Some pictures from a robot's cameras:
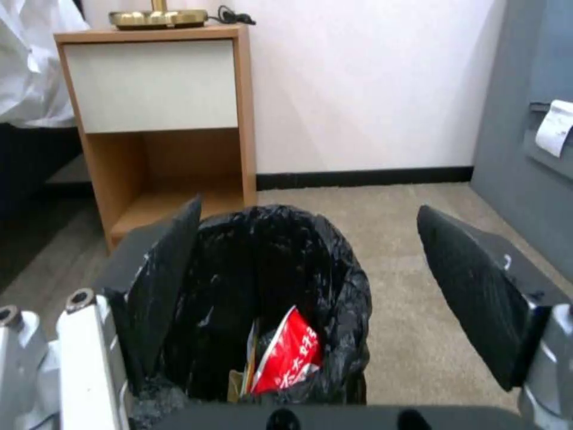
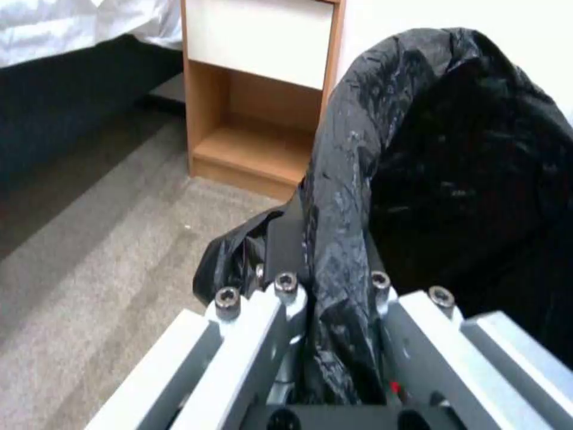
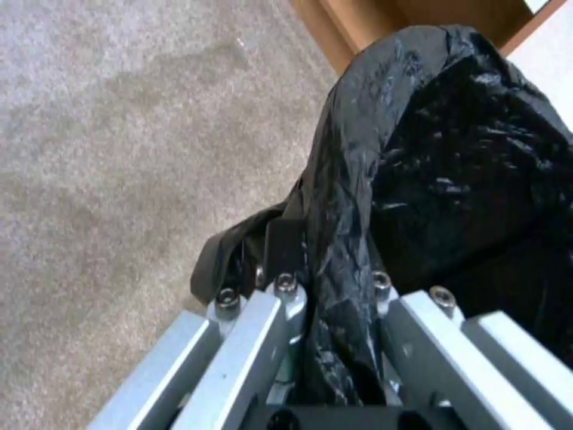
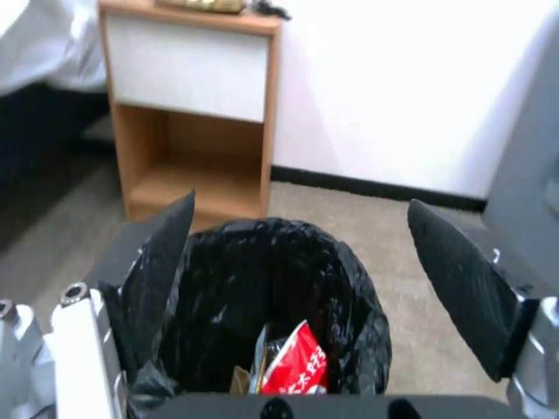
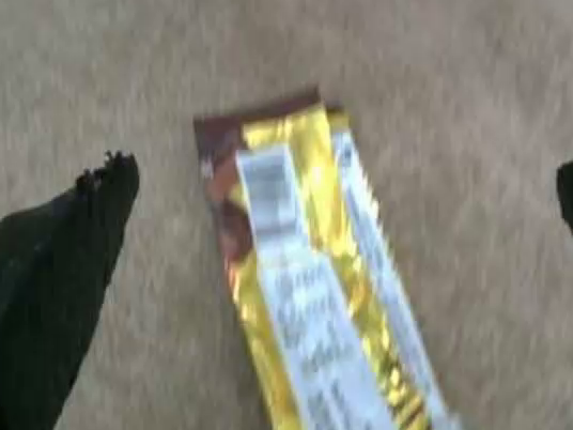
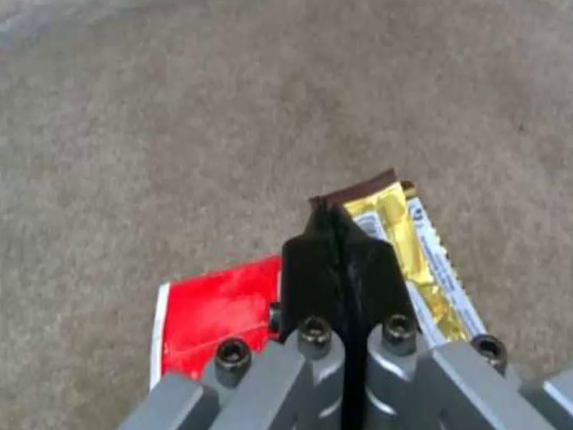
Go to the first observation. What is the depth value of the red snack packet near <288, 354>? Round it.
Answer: 17 inches, roughly.
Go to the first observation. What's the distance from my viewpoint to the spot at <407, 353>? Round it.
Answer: The camera is 23 inches from the spot at <407, 353>.
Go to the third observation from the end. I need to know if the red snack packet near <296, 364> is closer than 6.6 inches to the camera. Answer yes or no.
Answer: No
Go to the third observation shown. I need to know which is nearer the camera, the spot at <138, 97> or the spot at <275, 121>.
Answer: The spot at <138, 97>, by the look of it.
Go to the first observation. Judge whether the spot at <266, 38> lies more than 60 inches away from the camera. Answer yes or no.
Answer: No
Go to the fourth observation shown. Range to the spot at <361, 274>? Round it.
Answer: Estimated at 14 inches.
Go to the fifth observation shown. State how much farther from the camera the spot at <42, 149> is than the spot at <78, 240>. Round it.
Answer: Estimated 5 inches.
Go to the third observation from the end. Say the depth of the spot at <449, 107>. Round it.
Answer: The camera is 39 inches from the spot at <449, 107>.
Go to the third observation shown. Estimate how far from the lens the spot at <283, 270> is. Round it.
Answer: Roughly 4 inches.
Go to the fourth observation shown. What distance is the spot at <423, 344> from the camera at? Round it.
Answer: 26 inches or so.
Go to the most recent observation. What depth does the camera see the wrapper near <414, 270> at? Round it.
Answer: It's about 10 inches away.
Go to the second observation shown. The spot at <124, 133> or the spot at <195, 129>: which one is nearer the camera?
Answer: The spot at <195, 129>, I think.
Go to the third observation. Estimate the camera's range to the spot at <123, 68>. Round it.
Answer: It's about 15 inches away.
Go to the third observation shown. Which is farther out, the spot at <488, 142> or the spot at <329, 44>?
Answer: Farther: the spot at <329, 44>
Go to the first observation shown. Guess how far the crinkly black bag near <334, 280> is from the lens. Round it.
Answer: Maybe 14 inches.
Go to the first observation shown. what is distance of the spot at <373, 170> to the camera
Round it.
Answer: Estimated at 44 inches.
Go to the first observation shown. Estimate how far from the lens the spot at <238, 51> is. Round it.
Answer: Close to 26 inches.
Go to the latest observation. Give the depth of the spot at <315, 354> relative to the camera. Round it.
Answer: It's 4 inches away.
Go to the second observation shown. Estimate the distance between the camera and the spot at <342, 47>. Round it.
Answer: It's about 40 inches away.
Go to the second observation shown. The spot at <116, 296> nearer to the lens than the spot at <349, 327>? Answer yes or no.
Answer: No
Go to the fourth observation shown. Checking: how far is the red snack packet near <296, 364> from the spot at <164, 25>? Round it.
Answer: 23 inches
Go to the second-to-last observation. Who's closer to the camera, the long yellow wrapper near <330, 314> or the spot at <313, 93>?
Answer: The closer one is the long yellow wrapper near <330, 314>.
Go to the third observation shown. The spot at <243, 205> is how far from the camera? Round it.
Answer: About 16 inches.
